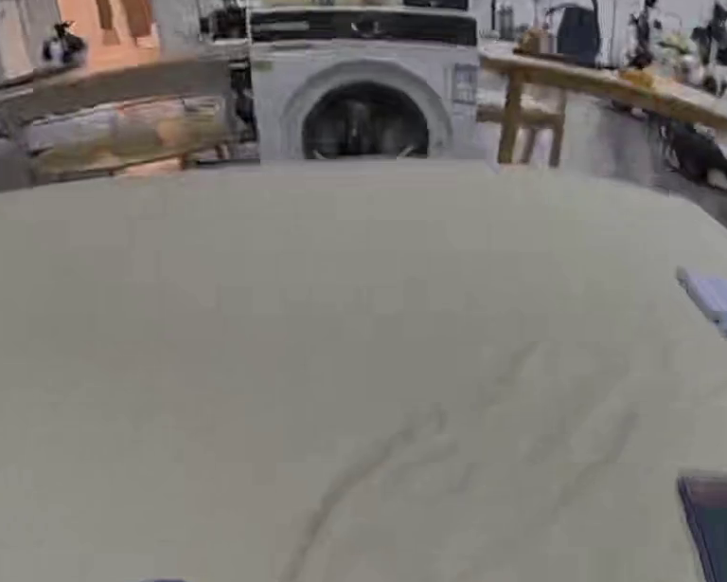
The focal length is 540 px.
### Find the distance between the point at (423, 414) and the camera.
around 16.3 inches

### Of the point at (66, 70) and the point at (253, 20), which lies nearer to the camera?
the point at (253, 20)

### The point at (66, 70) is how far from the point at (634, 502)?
around 75.6 inches

